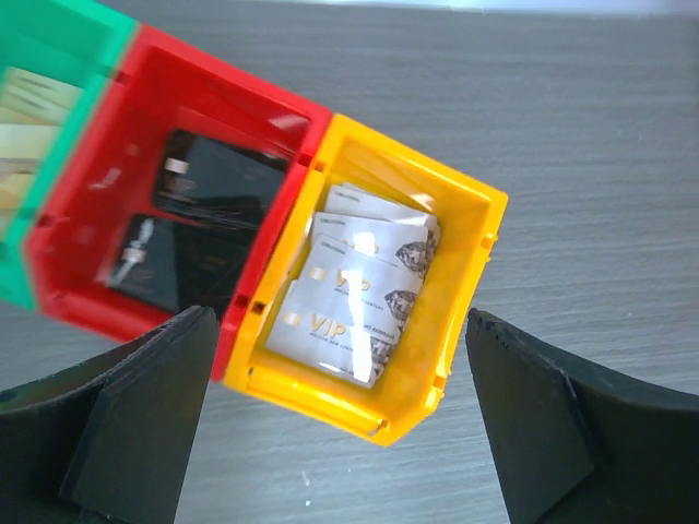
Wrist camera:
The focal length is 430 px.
Need depth of the yellow bin @ <464, 274> from the camera. In millimetres, please. Roughly is fine. Answer in JSON.
=> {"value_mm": 262}
Which object has the greater depth, the green bin @ <44, 76> or pixel <616, 19>? Answer in JSON.
=> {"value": "pixel <616, 19>"}
Looking at this photo, is pixel <378, 493> or pixel <538, 407> farther from where the picture was taken? Answer in JSON.
=> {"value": "pixel <378, 493>"}
which one is more distant the red bin @ <110, 218> or pixel <173, 334>
Answer in JSON.
=> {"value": "red bin @ <110, 218>"}
Depth of pixel <593, 498> from the viewer? In millimetres, please. Roughly is fine. Answer in JSON.
=> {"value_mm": 75}
Depth estimate for pixel <264, 349>, please. In millimetres, please. Roughly is fine. Answer in JSON.
=> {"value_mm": 298}
Along the viewing direction, how far away is pixel <577, 385>? In millimetres, please. Roughly is fine. Answer in JSON.
=> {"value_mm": 79}
What's the distance between the green bin @ <44, 76> and pixel <264, 349>? In millimetres, please. Roughly is fine. Answer in JSON.
=> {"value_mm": 243}
